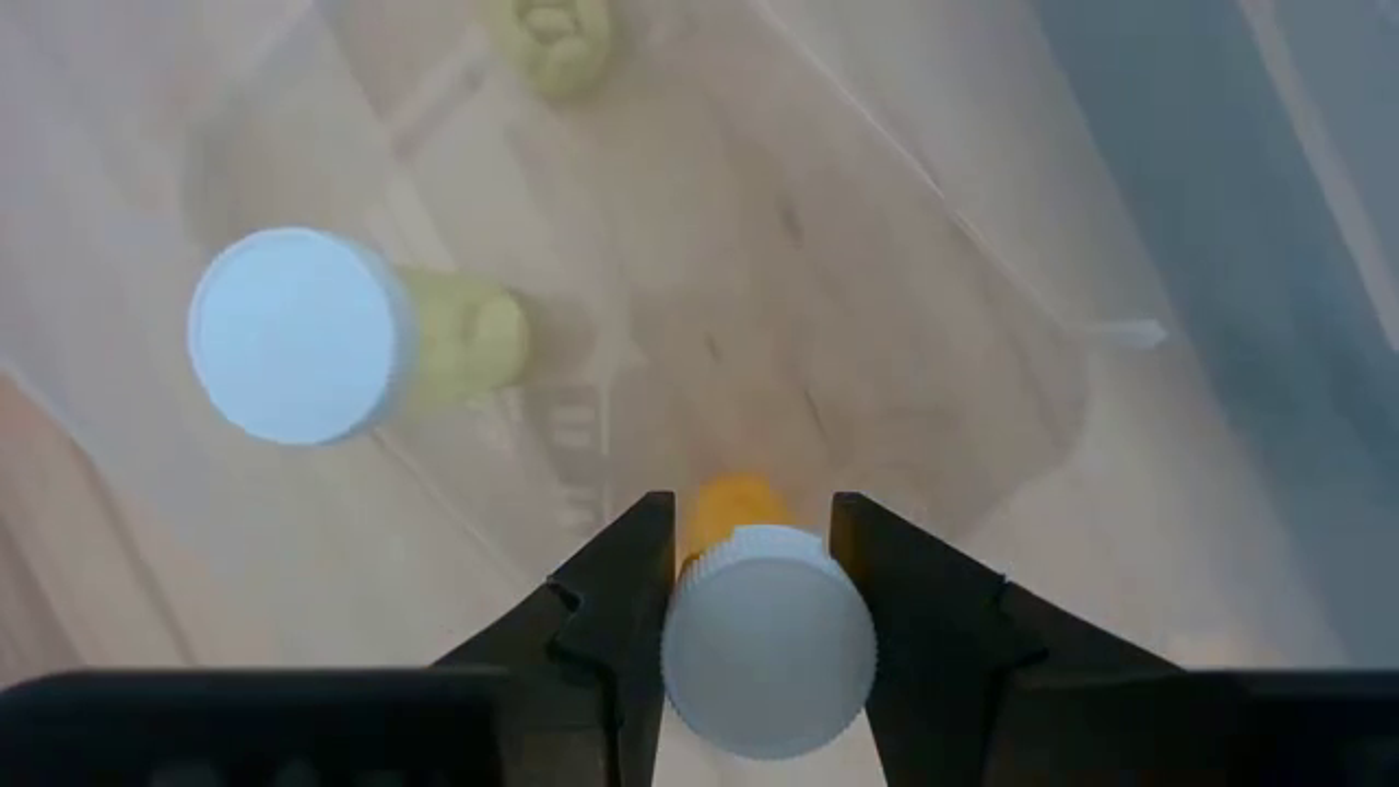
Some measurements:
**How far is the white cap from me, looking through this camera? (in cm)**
8.2

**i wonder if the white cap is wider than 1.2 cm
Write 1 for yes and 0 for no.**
1

